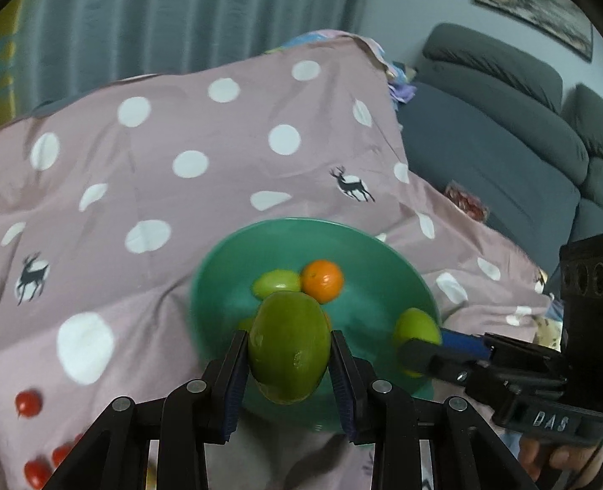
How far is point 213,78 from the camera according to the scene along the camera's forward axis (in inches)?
18.54

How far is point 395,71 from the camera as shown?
0.621m

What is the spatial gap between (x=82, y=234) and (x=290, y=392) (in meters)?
0.387

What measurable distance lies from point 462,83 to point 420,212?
561mm

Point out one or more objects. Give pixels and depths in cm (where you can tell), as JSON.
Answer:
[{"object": "large green fruit", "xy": [289, 357], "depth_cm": 9.0}, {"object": "grey sofa", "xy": [503, 151]}, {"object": "teal bowl", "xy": [385, 273], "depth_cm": 26.2}, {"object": "pink dotted cloth", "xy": [166, 277]}]

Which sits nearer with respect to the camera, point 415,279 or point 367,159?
point 415,279

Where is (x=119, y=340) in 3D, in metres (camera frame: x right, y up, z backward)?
(-0.170, -0.085, -0.187)

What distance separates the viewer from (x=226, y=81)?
48.0 centimetres

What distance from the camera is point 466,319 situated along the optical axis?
0.297m

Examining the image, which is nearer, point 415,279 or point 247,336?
point 247,336

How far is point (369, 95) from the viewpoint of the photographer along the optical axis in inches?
21.01

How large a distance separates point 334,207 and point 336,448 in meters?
0.371

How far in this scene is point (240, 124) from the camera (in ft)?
1.626

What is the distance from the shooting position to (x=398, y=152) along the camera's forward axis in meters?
0.601

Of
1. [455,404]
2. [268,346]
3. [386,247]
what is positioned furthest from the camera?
[386,247]

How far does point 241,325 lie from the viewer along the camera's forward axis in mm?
220

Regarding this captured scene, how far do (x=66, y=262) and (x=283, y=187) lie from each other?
38.2cm

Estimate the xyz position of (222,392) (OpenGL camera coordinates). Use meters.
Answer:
(-0.026, -0.048, -0.072)
